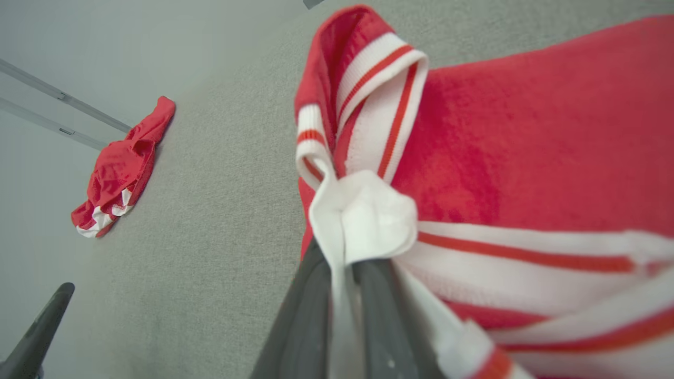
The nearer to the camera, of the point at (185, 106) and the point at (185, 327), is the point at (185, 327).
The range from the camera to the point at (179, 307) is 25 centimeters.
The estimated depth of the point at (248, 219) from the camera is 23 centimeters.
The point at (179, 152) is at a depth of 37 centimeters.
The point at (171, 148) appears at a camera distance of 39 centimeters.
